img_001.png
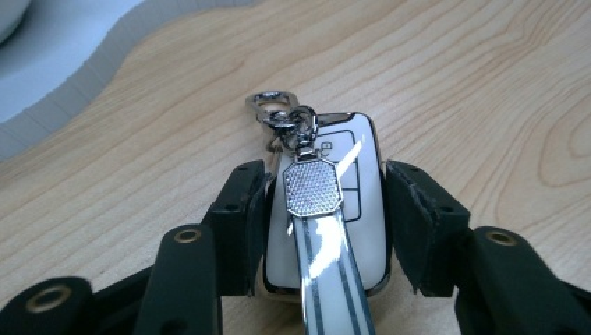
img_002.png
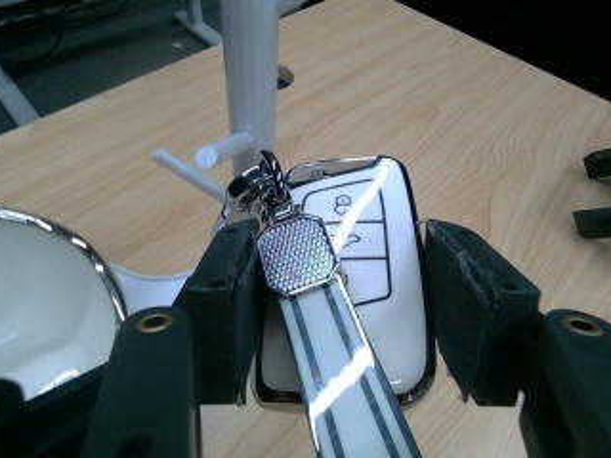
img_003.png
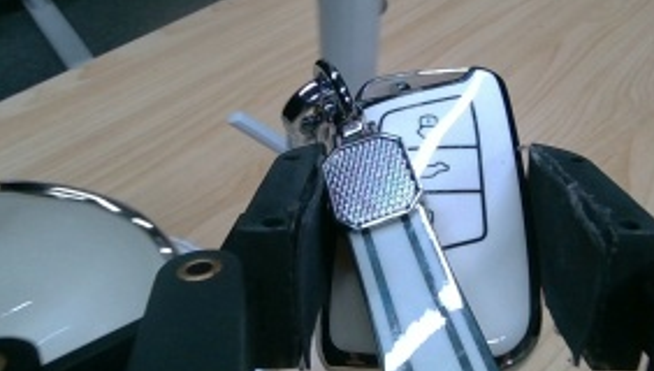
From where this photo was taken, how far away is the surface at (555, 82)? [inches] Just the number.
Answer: 14.5
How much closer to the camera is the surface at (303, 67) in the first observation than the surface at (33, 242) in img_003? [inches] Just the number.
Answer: 3.2
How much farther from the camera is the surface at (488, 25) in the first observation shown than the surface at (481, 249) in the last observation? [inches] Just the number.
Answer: 2.7
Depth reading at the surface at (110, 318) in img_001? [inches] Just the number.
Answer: 2.4
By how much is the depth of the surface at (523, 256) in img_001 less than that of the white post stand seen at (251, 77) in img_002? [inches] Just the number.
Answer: 3.6
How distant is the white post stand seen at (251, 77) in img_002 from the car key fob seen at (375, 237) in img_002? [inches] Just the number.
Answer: 3.3
